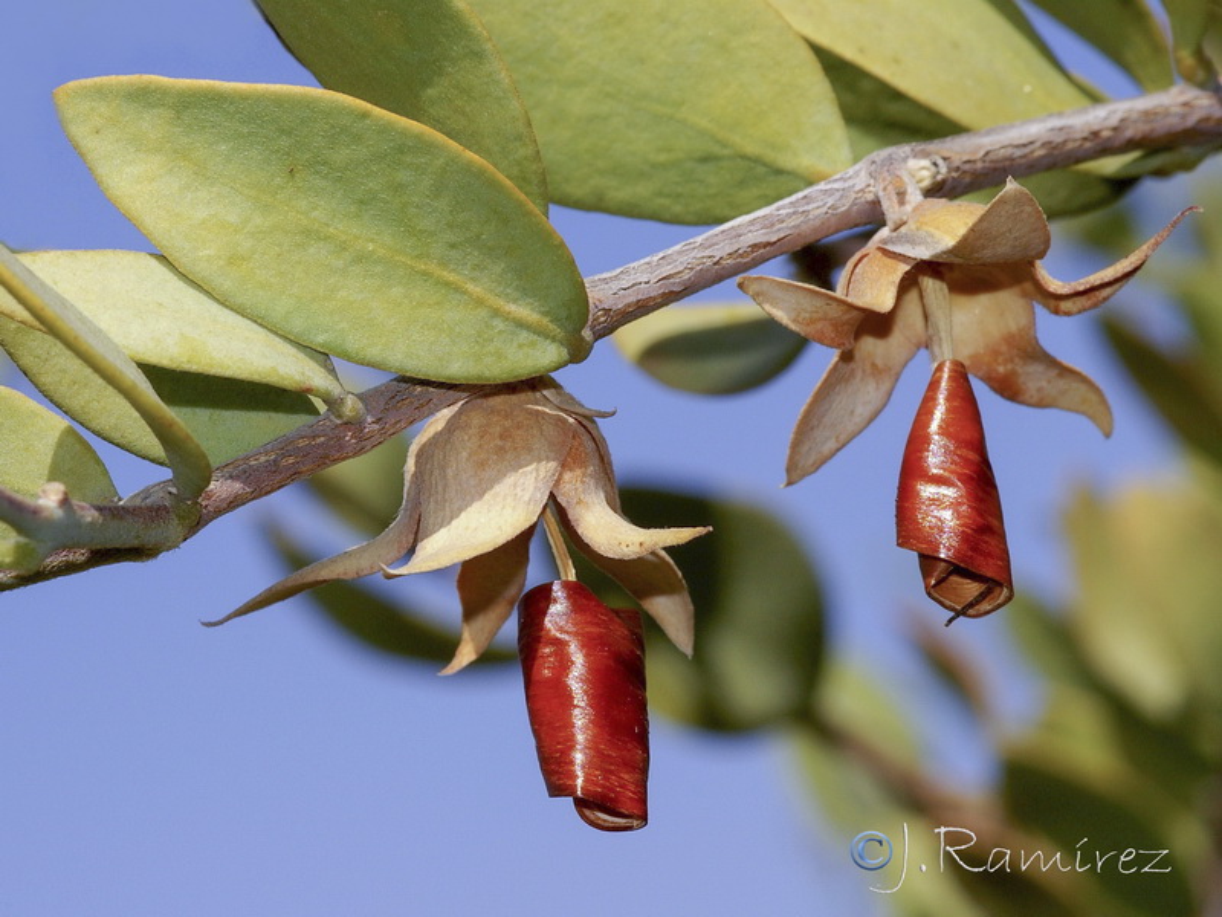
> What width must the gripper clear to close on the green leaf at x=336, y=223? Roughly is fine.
12 mm.
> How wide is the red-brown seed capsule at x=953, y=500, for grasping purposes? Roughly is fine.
5 mm.
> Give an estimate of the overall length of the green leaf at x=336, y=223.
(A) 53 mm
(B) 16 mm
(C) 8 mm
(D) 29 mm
D
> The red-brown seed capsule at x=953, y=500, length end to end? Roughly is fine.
13 mm.
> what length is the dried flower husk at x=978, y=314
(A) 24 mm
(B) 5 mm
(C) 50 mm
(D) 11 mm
A
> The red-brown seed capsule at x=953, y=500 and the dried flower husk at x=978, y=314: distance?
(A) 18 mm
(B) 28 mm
A
